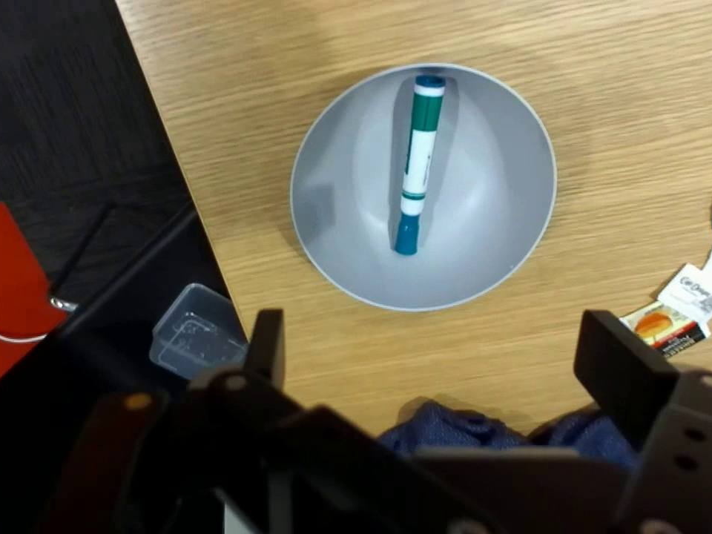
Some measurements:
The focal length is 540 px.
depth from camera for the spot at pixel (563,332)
Measured from the camera, the spot at pixel (563,332) is 494 millimeters away.
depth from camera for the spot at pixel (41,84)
Measured from the camera, the spot at pixel (41,84) is 1062 millimeters away.
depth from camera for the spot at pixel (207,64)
Measured from the camera, the spot at pixel (207,64) is 369 millimeters away.
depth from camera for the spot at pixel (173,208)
Measured from the camera, the spot at pixel (173,208) is 1186 millimeters away.
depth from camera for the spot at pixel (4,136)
Measured from the camera, the spot at pixel (4,136) is 1115 millimeters away.
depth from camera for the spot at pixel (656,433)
Measured from the camera, the spot at pixel (656,433) is 95 millimeters away.
